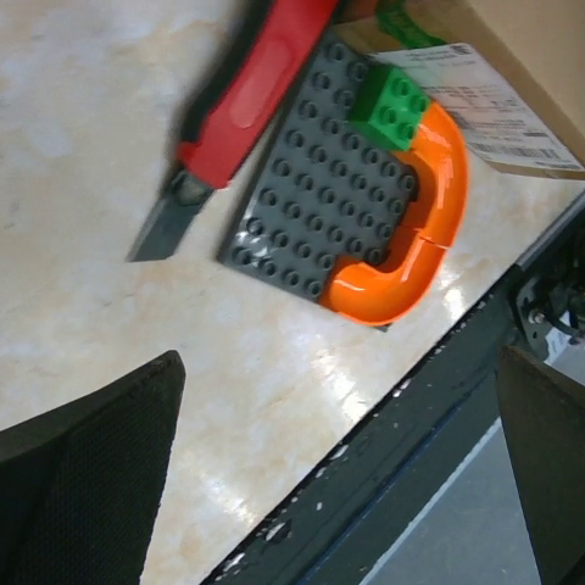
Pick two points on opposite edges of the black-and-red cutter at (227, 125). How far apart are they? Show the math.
Real size ≈ 3.1 cm
Edge pixels: (194, 105), (255, 143)
Size in pixels = √((255 - 194)² + (143 - 105)²) = 72 px
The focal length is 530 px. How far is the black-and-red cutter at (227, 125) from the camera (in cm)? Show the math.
Depth = focal length × real size / size in pixels = 530 × 3.1 / 72 = 22.8 cm
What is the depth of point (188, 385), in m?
0.274
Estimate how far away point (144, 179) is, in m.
0.233
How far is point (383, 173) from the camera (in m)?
0.300
